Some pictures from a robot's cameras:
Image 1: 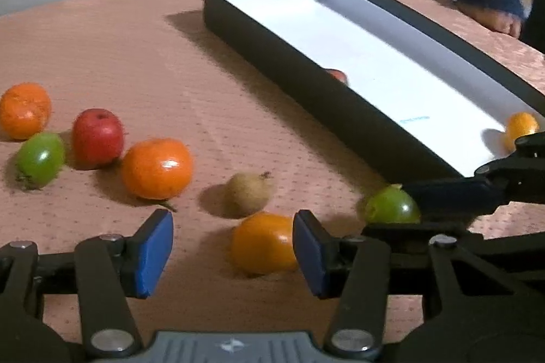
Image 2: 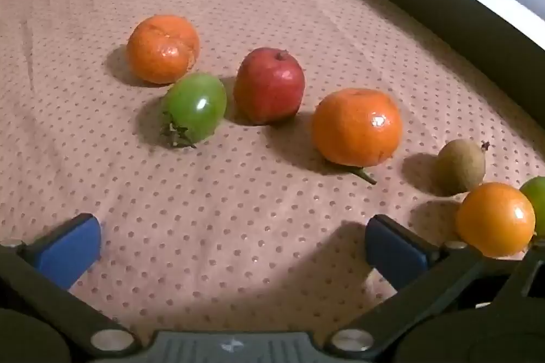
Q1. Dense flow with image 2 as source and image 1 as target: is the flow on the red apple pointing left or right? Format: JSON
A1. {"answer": "left"}

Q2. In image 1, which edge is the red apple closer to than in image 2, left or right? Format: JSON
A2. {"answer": "left"}

